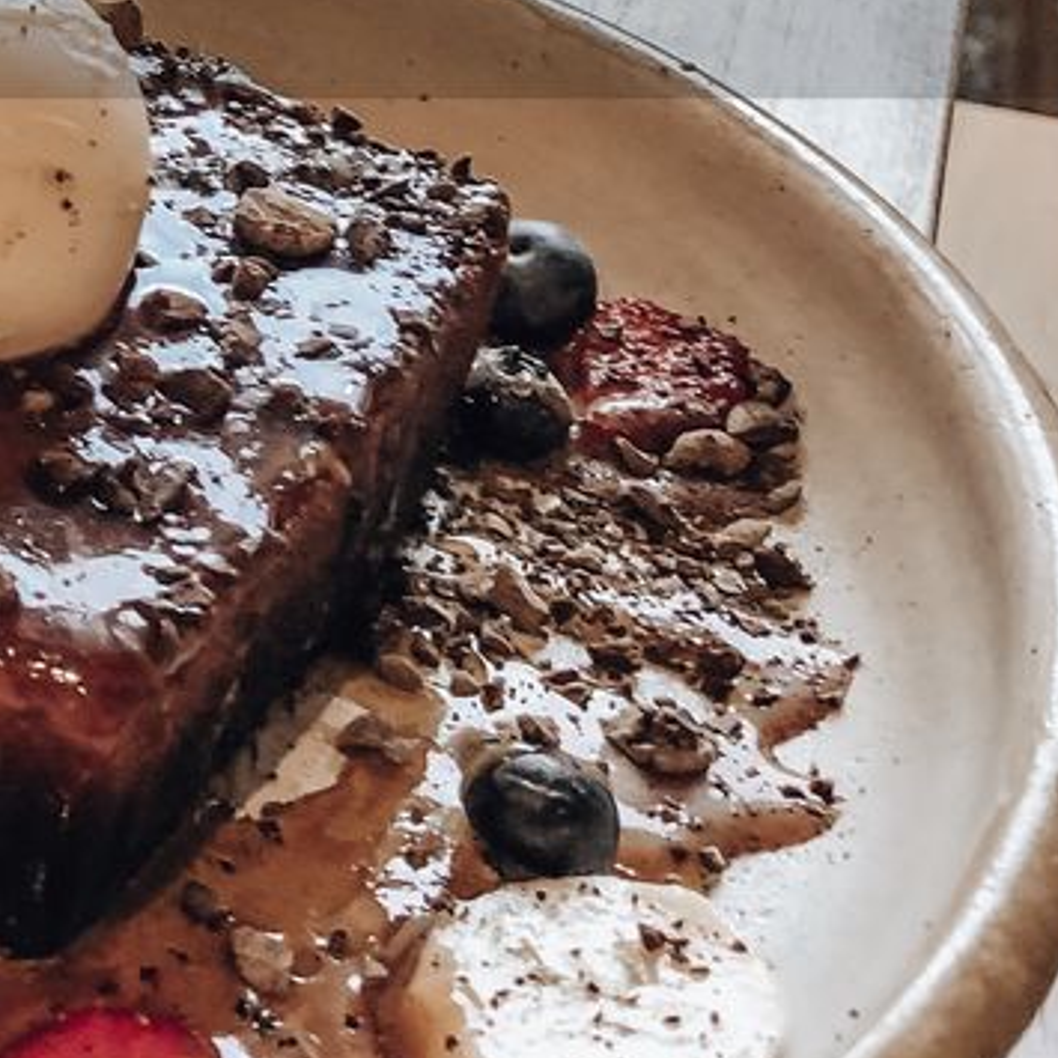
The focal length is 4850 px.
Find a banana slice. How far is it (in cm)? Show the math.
Pixel: (588, 1017)
Edge pixels: (388, 1008), (785, 1026)
Span in the image = √((785 - 388)² + (1026 - 1008)²) = 397 px
Physical span ≈ 3.7 cm
Distance = focal length · physical span / span in the image = 4850 · 3.7 / 397 = 45.2 cm
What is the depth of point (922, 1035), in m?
0.439
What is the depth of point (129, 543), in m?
0.493
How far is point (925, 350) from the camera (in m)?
0.535
